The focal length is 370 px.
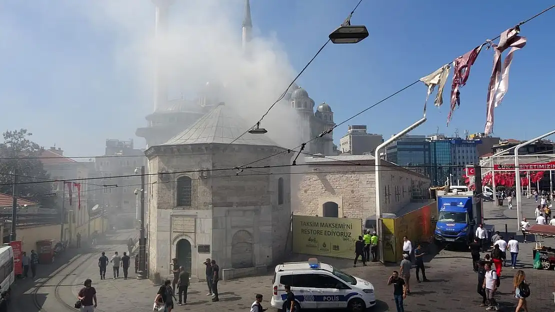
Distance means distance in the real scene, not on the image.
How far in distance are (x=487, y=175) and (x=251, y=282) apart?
3616cm

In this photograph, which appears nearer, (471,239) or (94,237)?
(471,239)

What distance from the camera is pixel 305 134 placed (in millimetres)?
60219

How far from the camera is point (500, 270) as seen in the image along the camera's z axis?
42.5 feet

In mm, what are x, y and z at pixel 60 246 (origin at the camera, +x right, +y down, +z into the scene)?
(-18022, 7507, 30625)

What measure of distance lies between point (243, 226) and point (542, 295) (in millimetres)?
12240

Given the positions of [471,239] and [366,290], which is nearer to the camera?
[366,290]

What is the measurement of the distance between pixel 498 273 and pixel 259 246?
10.4m

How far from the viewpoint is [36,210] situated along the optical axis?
1332 inches

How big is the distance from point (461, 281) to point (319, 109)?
6727 cm

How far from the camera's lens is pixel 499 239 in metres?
15.1

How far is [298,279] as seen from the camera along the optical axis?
11.4 meters

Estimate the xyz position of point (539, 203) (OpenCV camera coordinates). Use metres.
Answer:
(30.66, 5.55, 43.16)

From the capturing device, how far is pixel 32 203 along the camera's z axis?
93.7 ft

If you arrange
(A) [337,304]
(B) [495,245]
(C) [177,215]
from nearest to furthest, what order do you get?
1. (A) [337,304]
2. (B) [495,245]
3. (C) [177,215]

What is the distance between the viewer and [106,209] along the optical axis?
61750mm

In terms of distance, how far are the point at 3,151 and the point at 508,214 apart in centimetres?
5163

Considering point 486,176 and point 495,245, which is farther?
point 486,176

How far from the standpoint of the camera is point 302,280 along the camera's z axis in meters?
11.3

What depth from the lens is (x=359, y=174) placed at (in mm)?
25516

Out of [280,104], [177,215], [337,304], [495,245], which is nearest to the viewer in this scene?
[337,304]

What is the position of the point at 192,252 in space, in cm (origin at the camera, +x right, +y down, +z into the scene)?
(-421, 477, 1823)

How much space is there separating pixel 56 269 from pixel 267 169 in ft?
54.2
